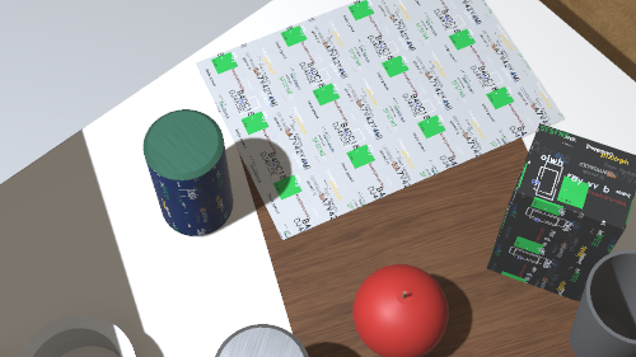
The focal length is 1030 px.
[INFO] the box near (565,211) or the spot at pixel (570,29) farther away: the spot at pixel (570,29)
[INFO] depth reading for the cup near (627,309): 87 cm
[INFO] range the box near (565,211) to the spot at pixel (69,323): 41 cm
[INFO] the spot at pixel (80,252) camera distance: 93 cm
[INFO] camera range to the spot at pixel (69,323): 85 cm
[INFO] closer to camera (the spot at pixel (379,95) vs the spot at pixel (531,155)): the spot at pixel (531,155)
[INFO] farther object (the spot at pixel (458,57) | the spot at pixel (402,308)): the spot at pixel (458,57)
